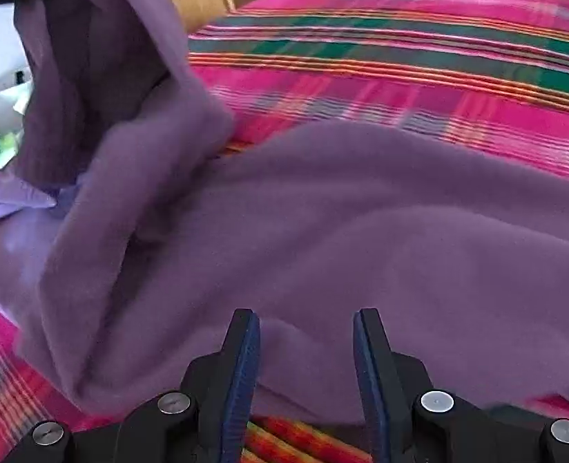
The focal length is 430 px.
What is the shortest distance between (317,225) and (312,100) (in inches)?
6.31

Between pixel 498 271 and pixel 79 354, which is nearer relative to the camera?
pixel 498 271

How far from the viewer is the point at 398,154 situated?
0.665 feet

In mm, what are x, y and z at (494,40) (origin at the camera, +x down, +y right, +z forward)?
(-177, 194, 334)

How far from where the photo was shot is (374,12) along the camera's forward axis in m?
0.441

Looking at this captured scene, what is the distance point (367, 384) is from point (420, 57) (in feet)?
1.063

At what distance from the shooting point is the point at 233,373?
0.292ft

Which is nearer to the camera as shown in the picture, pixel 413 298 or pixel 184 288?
pixel 413 298

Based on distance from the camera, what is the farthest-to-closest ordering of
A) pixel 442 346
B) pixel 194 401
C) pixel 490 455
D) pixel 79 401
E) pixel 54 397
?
1. pixel 54 397
2. pixel 79 401
3. pixel 442 346
4. pixel 194 401
5. pixel 490 455

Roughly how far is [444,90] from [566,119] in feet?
0.312

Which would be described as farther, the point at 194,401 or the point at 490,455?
the point at 194,401

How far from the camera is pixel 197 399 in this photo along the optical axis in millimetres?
83

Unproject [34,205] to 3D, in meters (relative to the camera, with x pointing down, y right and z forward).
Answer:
(-0.019, -0.207, 0.309)

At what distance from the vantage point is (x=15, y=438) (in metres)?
0.172

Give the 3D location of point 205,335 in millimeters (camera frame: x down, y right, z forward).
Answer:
(44, -34, 176)

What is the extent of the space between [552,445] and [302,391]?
106mm

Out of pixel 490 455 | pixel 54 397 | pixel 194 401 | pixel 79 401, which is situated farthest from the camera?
pixel 54 397

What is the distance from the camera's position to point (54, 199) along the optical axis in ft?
0.987

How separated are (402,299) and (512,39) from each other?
0.317 meters

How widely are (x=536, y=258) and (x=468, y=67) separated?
0.227 metres

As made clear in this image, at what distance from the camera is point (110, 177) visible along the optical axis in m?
0.189

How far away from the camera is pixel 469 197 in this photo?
18.9 centimetres

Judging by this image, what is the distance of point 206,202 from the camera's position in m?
0.228
